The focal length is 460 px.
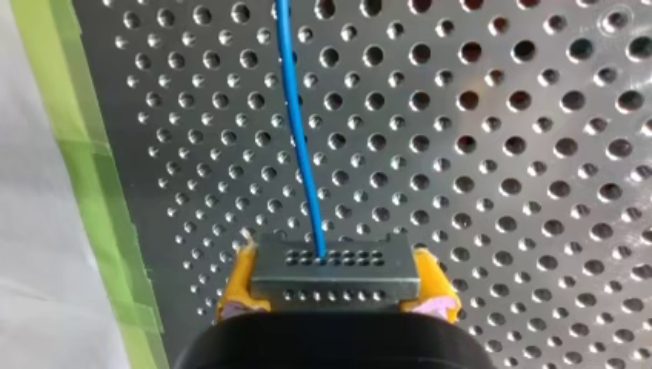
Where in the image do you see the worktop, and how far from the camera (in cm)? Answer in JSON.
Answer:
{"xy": [525, 154], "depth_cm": 20.3}

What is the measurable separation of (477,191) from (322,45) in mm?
98

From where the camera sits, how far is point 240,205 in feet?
0.88

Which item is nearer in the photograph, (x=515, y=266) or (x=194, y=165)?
(x=515, y=266)

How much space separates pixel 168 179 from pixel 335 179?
103 mm

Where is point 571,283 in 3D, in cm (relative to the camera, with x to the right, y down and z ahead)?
(12.0, 4.2, 22.9)

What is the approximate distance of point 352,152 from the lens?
22.7 centimetres

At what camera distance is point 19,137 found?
0.971 ft

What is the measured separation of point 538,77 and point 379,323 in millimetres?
144

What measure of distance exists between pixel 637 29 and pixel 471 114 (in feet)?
0.21

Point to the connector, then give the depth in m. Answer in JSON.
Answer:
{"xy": [334, 272], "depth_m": 0.121}

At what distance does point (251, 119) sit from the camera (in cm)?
23.4

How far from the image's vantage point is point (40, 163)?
0.989 ft

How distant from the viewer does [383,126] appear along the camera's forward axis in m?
0.22

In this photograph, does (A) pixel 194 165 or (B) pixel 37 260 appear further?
(B) pixel 37 260

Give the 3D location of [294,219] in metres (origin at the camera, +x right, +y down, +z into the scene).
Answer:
(-0.019, 0.012, 0.261)

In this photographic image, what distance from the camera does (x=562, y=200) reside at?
20.8cm

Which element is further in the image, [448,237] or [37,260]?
[37,260]

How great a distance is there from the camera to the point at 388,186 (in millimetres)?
230
